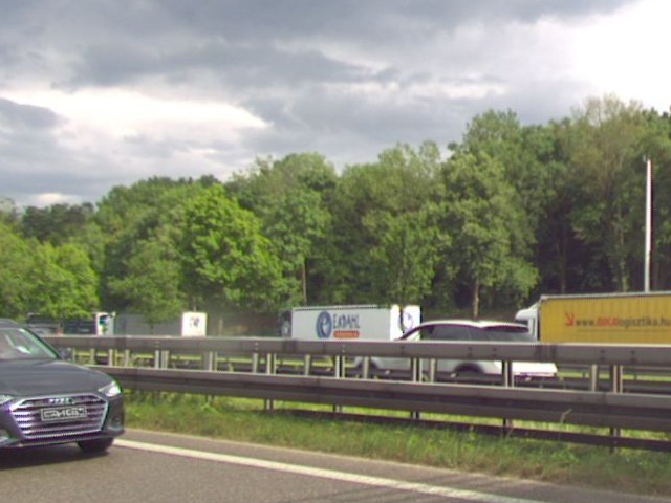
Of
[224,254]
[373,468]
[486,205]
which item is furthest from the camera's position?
[486,205]

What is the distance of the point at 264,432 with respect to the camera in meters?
12.3

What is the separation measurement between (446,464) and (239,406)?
486 centimetres

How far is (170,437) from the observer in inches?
520

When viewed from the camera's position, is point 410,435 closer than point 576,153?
Yes

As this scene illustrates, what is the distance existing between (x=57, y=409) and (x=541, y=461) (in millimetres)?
5191

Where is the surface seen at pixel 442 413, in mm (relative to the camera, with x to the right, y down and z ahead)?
(1103, 1590, 10458)

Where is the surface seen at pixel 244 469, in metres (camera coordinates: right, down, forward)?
(-0.83, 2.03, 10.12)

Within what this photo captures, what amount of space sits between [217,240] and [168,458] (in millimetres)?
55353

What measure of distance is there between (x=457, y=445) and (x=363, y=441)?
4.12ft

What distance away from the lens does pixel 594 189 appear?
7592 centimetres

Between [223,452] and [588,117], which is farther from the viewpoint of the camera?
[588,117]

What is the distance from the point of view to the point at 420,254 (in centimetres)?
5135

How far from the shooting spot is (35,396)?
1106 centimetres

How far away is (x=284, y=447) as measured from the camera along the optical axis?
37.9 ft

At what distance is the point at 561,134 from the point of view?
248 ft

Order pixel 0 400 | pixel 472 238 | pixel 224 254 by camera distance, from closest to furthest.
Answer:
pixel 0 400
pixel 224 254
pixel 472 238

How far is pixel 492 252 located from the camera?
73721 mm

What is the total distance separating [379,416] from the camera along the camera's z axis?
1258 cm

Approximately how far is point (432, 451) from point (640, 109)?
6969 cm

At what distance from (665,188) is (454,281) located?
16008 mm

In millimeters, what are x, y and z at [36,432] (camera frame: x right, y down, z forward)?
(-2948, 1779, 11044)
